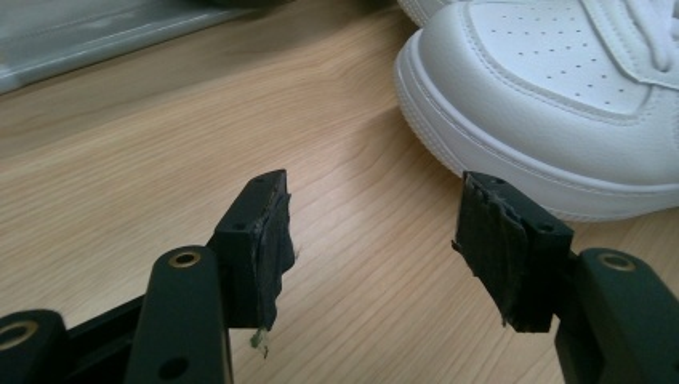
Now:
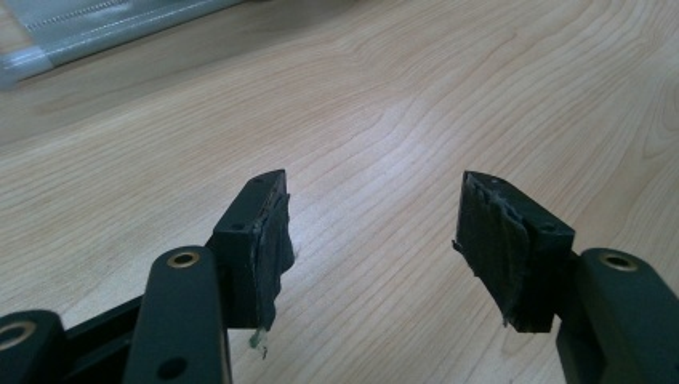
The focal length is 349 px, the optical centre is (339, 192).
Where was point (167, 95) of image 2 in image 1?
[140, 119]
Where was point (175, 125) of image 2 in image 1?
[146, 153]
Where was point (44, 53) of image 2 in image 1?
[10, 72]
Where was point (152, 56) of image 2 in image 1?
[128, 77]
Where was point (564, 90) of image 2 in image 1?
hidden
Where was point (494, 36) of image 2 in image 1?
hidden
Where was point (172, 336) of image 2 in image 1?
on the gripper
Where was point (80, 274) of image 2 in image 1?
hidden
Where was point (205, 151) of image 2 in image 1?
[177, 181]
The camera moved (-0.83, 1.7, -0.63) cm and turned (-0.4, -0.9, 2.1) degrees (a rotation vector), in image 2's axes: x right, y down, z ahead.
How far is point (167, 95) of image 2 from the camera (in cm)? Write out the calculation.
Same point in image 1: (140, 119)
Lens distortion: small
Corrected for the turn = (140, 119) rotated by (0.4, 0.9, -2.1) degrees = (144, 124)
Shift in y = 124 - 95 = 29 px
Pixels from centre = 124 - 192 = -68 px
Depth = (focal length * move down - pixels from centre * move ahead) / shift = (349 * 1.7 - (-68) * (-0.63)) / 29 = (593.3 - 42.84) / 29 = 550.46 / 29 = 19.0 cm
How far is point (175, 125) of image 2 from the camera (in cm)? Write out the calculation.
Same point in image 1: (146, 153)
Lens distortion: small
Corrected for the turn = (146, 153) rotated by (0.4, 0.9, -2.1) degrees = (152, 158)
Shift in y = 158 - 125 = 33 px
Pixels from centre = 158 - 192 = -34 px
Depth = (focal length * move down - pixels from centre * move ahead) / shift = (349 * 1.7 - (-34) * (-0.63)) / 33 = (593.3 - 21.42) / 33 = 571.88 / 33 = 17.3 cm
